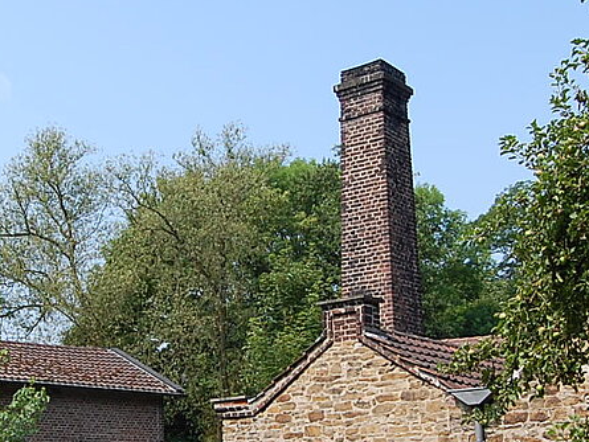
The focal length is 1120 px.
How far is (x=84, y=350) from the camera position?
1028 inches

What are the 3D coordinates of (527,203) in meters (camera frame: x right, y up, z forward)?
(1.27, 0.09, 6.34)

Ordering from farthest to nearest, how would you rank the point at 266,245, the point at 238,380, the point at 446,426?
the point at 266,245, the point at 238,380, the point at 446,426

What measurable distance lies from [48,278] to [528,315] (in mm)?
32219

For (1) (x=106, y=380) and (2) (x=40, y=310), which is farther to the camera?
(2) (x=40, y=310)

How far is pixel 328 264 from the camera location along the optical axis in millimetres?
36684

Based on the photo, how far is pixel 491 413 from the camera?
6.55 meters

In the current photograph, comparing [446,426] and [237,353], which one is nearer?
[446,426]

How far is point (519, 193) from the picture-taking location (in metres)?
6.39

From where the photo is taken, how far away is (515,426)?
1496 cm

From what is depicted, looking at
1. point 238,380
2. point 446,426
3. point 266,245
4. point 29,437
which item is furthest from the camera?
point 266,245

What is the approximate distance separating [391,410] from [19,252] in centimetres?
2388

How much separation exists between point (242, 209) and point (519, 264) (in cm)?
2535

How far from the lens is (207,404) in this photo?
28.6m

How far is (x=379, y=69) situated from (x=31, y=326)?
74.3 feet

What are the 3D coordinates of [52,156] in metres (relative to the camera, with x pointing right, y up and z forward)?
(-8.22, 2.19, 37.75)

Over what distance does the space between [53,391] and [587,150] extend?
18.8 meters

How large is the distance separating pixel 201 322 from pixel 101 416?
624 centimetres

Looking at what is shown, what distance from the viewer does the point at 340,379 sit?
16714 mm

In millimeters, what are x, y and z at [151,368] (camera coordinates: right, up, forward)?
(-3666, -3791, 28512)

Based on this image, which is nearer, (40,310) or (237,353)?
(237,353)

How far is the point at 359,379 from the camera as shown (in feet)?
54.2

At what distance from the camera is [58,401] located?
2338cm
